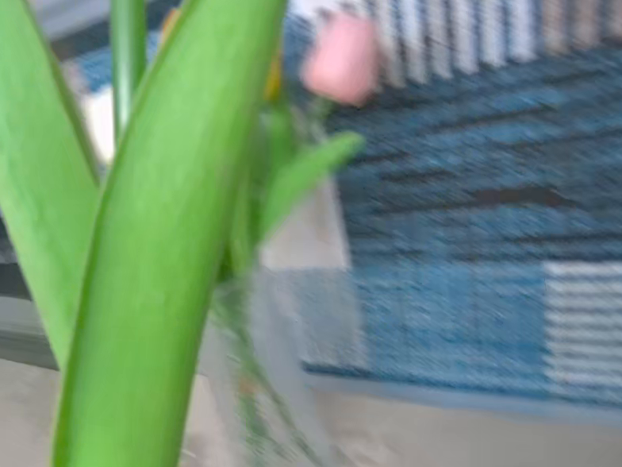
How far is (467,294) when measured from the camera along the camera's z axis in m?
0.504

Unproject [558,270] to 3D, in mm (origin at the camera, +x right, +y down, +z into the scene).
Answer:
(168, 30, 473)

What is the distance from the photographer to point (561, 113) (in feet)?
1.379

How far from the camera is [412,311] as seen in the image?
1.736 ft

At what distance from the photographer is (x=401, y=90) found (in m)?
0.438

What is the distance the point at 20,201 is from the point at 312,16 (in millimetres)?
381

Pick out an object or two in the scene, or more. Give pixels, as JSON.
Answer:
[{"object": "tulip leaf", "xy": [143, 328]}]

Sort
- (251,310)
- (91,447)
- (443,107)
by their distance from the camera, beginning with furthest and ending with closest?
(443,107), (251,310), (91,447)

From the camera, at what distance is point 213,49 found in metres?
0.072

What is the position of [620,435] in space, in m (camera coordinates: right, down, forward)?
(0.208, 0.140, 0.465)

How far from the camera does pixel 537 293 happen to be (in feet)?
1.597

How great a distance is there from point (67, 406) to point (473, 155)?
0.411 metres

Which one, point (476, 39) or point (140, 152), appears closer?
point (140, 152)

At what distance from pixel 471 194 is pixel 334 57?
0.593ft

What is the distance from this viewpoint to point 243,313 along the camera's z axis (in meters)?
0.377

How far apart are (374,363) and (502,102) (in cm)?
25.2

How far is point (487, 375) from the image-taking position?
0.537m

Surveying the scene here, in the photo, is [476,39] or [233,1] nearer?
[233,1]
